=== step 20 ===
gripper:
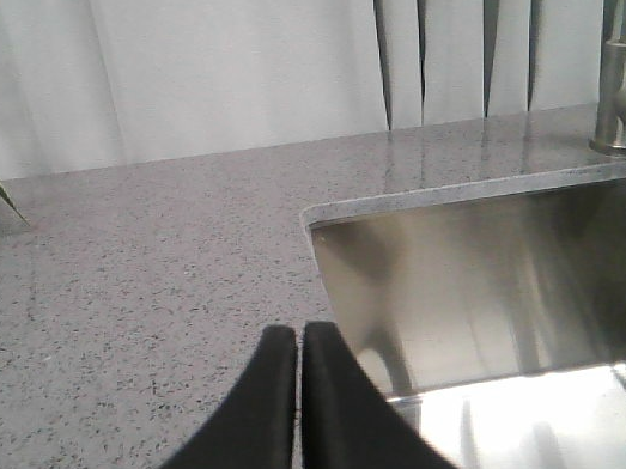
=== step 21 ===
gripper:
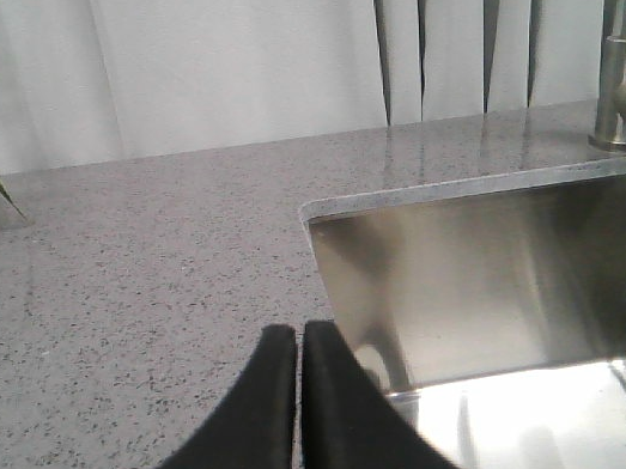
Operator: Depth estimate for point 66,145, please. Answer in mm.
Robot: 604 millimeters.
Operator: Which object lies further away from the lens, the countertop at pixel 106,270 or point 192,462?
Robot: The countertop at pixel 106,270.
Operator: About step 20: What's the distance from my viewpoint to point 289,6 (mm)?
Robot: 582 millimeters.
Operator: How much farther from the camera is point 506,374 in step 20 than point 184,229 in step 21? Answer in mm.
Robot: 159 millimeters.
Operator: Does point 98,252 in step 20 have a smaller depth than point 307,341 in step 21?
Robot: No.
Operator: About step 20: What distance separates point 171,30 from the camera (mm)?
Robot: 573 millimeters.
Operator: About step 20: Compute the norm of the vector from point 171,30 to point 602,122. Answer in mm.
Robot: 405 millimeters.
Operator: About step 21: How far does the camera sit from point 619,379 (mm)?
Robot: 519 millimeters.
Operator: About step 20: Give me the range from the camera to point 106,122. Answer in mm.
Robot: 601 millimeters.
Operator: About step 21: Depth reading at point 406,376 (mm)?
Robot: 568 millimeters.
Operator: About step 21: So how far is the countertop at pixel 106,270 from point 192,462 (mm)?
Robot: 337 millimeters.
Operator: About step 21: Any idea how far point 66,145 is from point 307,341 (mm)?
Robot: 563 millimeters.
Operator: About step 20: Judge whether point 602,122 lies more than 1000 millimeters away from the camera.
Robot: No.
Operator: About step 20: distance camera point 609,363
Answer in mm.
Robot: 596 millimeters.
